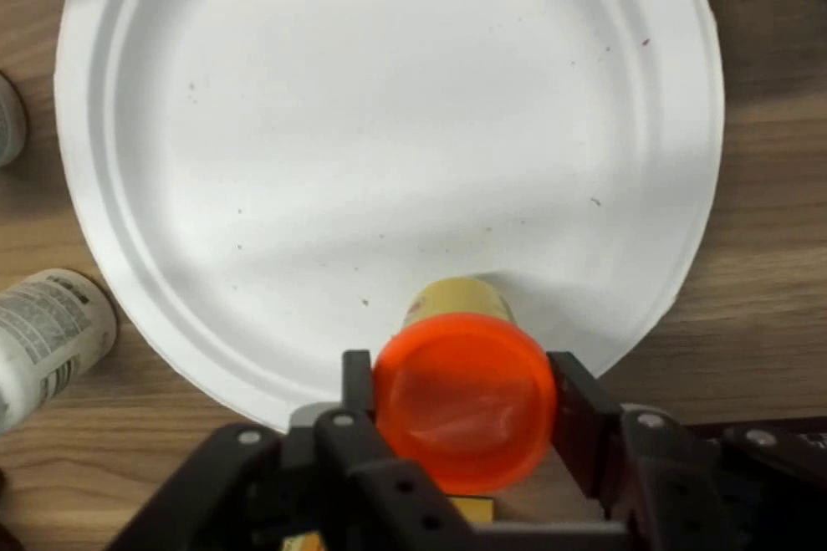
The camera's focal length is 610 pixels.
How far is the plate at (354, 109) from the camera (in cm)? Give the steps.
Actual span: about 21.6 cm
Edges: (76, 214), (709, 214)
Apparent span = 709 - 76 = 633 px
Depth = focal length * actual span / apparent span = 610 * 21.6 / 633 = 20.8 cm
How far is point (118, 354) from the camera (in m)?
0.28
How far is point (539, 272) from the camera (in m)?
0.21
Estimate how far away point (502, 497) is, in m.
0.26
